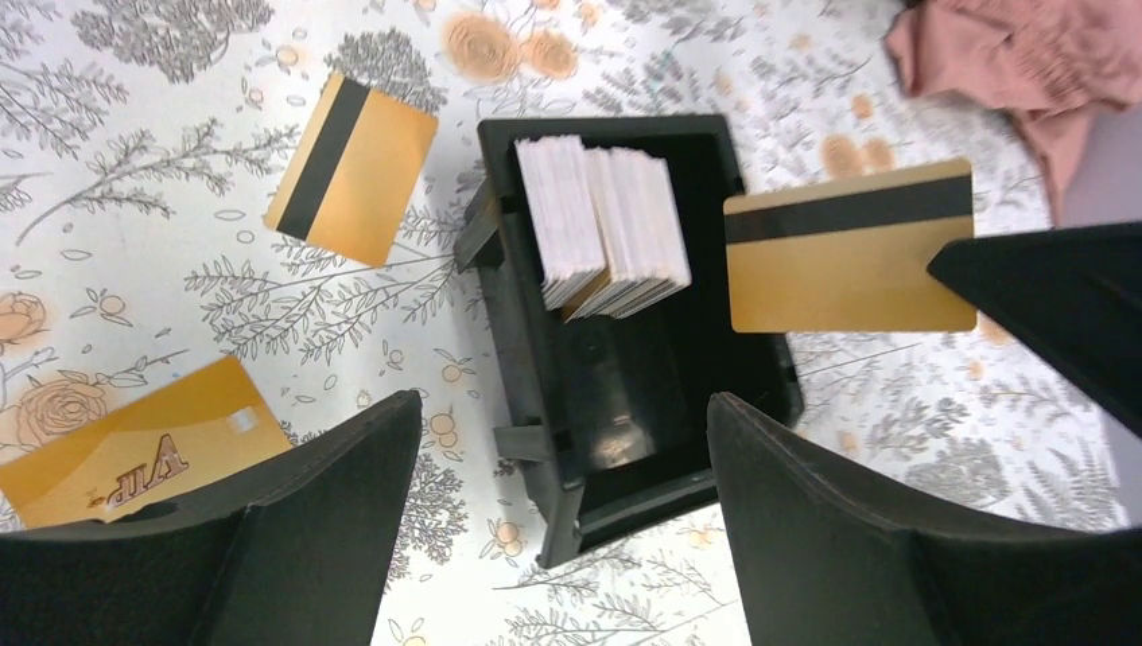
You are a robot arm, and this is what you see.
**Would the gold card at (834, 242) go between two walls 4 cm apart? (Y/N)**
N

